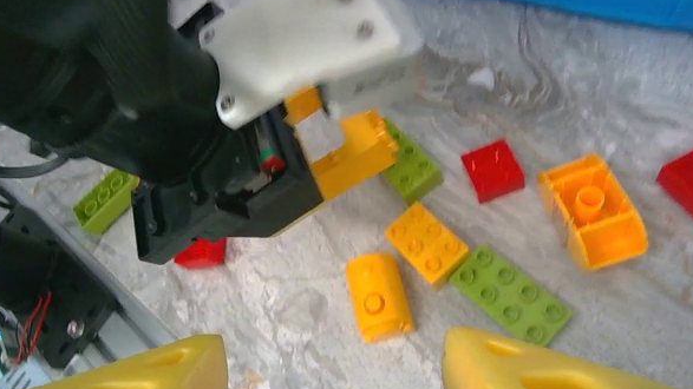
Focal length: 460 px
Find the depth of the rounded yellow lego at (377, 297). In metres, please.
=> 0.27 m
Project the fingertip-to-orange brick at (593, 209) vector onto the approach axis: how long is it, in metres?
=> 0.14 m
Robot, how far forward along the gripper's pointing direction is the flat yellow lego at (427, 242) from your fingertips, in metres?
=> 0.18 m
How far is the red square at (492, 170) from my fingertips, in metres?
=> 0.23 m
What's the spacing between the jaw tips and the green plate at (512, 295), in metres?
=> 0.21 m
State the lateral offset of the flat yellow lego at (427, 242) with respect to the gripper tips. In metres, please.
=> 0.06 m right
